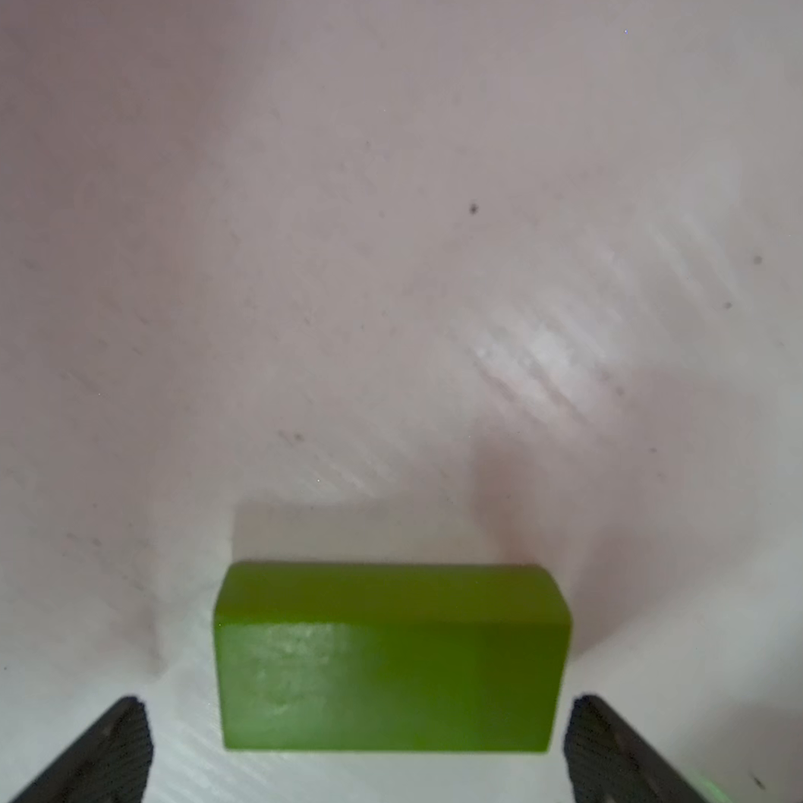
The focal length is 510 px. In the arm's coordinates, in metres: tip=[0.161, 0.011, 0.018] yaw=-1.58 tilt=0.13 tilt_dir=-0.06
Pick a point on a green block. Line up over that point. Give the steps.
Green block: pixel (366, 657)
Where the gripper would land: (371, 725)
Error right in the picture ~ -0.001 m
Error up in the picture ~ 0.016 m
Picture right, in the arm's axes = (cos(yaw), sin(yaw)) = (cos(-1.58), sin(-1.58)) = (-0.009, -1.000)
Picture up, in the arm's axes = (-sin(yaw), cos(yaw)) = (1.000, -0.009)
Move = error right * picture right + error up * picture up = -0.001 * (-0.009, -1.000) + 0.016 * (1.000, -0.009) = (0.016, 0.001) m
Goal = tip + move = (0.161, 0.011) + (0.016, 0.001) = (0.177, 0.012) m
Length of the move = sqrt(0.016**2 + 0.001**2) = 0.016 m
Lined up before moving (within 0.02 m)? 0.016 < 0.02, so yes
